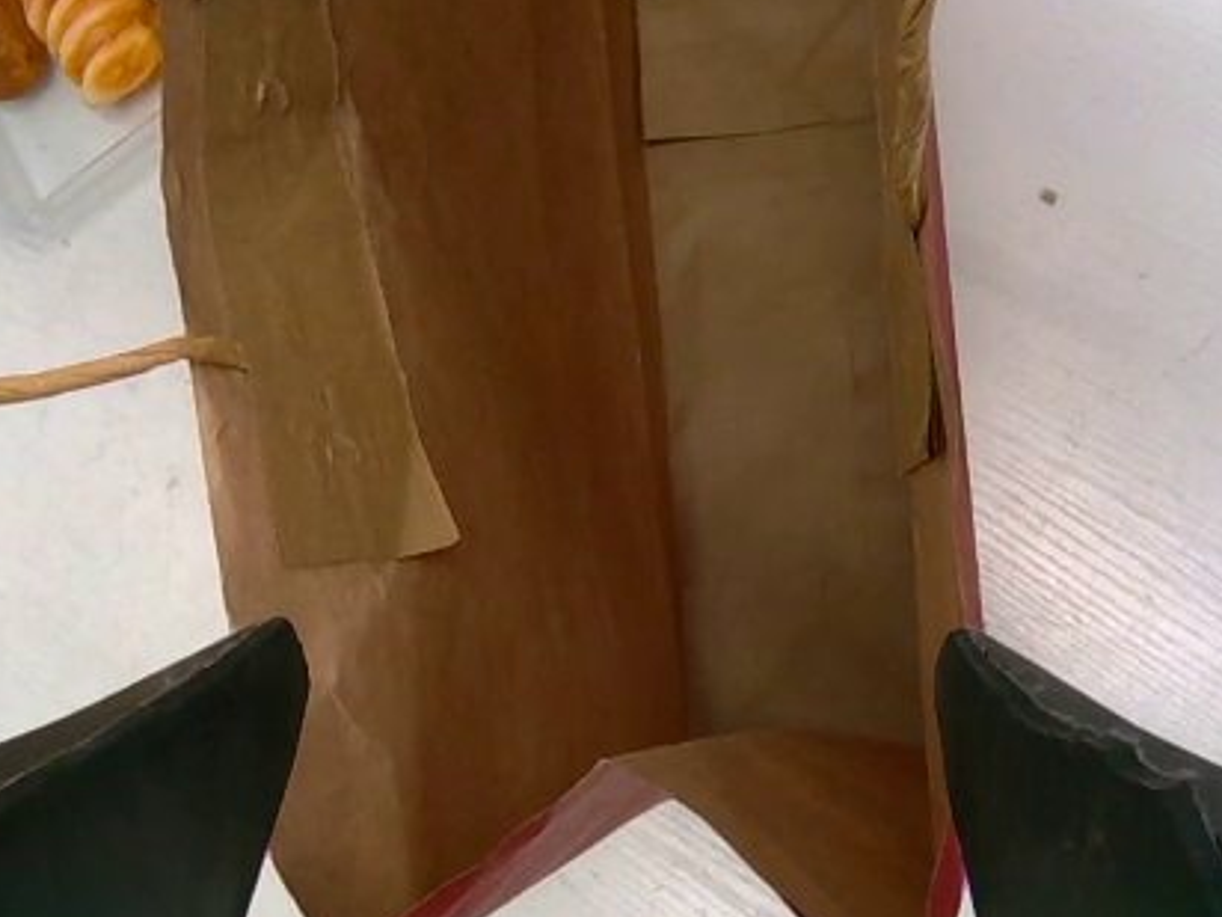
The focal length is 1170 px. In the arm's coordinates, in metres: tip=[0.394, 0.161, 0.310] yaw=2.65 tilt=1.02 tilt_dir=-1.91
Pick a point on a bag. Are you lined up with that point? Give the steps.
Bag: pixel (556, 229)
Where the gripper would land if it went straight down: (833, 652)
Gap right in the picture ≈ -0.075 m
Gap up in the picture ≈ 0.130 m
Picture right, in the arm's axes = (cos(yaw), sin(yaw)) = (cos(2.65), sin(2.65)) = (-0.882, 0.472)
Picture up, in the arm's axes = (-sin(yaw), cos(yaw)) = (-0.472, -0.882)
Move = gap right × picture right + gap up × picture up = -0.075 × (-0.882, 0.472) + 0.130 × (-0.472, -0.882) = (0.005, -0.150) m
Target = tip + move = (0.394, 0.161) + (0.005, -0.150) = (0.399, 0.011) m
Distance to move = √(0.005² + (-0.150)²) = 0.150 m
Lined up (within 0.02 m)? 0.150 ≥ 0.02, so no
